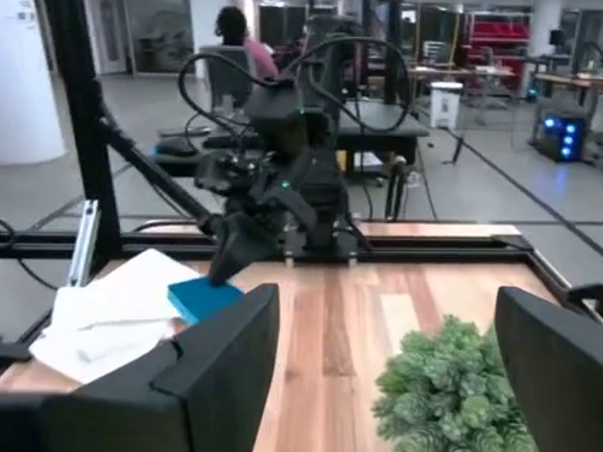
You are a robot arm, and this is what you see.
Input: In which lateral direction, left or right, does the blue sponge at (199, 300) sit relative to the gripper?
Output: Left.
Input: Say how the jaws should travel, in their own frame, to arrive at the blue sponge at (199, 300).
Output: 15.7 cm to the left, 17.4 cm down, 30.6 cm forward.
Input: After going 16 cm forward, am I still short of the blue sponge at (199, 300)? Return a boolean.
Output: True
